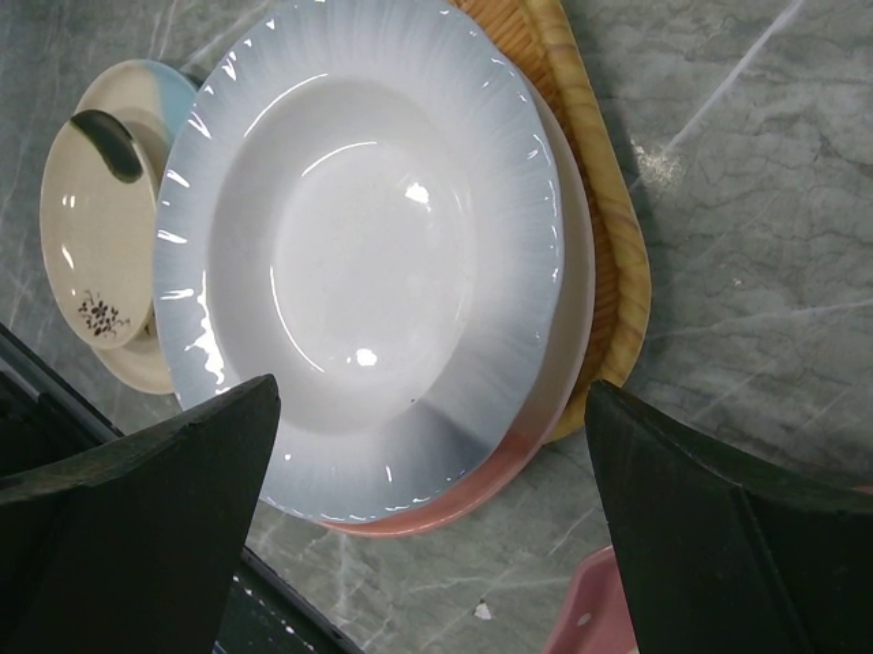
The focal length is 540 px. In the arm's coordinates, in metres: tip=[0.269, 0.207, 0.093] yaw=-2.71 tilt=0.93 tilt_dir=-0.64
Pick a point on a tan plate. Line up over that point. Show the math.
Tan plate: at (532, 33)
Spot straight below the gripper: (452, 382)
Gap right in the picture ≈ 0.005 m
Gap up in the picture ≈ 0.116 m
Picture right, in the arm's axes = (cos(yaw), sin(yaw)) = (cos(-2.71), sin(-2.71)) = (-0.908, -0.418)
Picture up, in the arm's axes = (-sin(yaw), cos(yaw)) = (0.418, -0.908)
Move = gap right × picture right + gap up × picture up = 0.005 × (-0.908, -0.418) + 0.116 × (0.418, -0.908) = (0.044, -0.107) m
New position = tip + move = (0.269, 0.207) + (0.044, -0.107) = (0.313, 0.100) m
Length of the move = √(0.044² + (-0.107)²) = 0.116 m
Lined up to begin with (within 0.02 m)? 0.116 ≥ 0.02, so no
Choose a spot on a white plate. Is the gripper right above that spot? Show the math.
White plate: at (359, 245)
Spot straight below the gripper: (452, 382)
Gap right in the picture ≈ -0.059 m
Gap up in the picture ≈ 0.042 m
Picture right, in the arm's axes = (cos(yaw), sin(yaw)) = (cos(-2.71), sin(-2.71)) = (-0.908, -0.418)
Picture up, in the arm's axes = (-sin(yaw), cos(yaw)) = (0.418, -0.908)
Move = gap right × picture right + gap up × picture up = -0.059 × (-0.908, -0.418) + 0.042 × (0.418, -0.908) = (0.071, -0.013) m
New position = tip + move = (0.269, 0.207) + (0.071, -0.013) = (0.340, 0.194) m
Length of the move = √(0.071² + (-0.013)²) = 0.072 m
Lined up (within 0.02 m)? 0.072 ≥ 0.02, so no
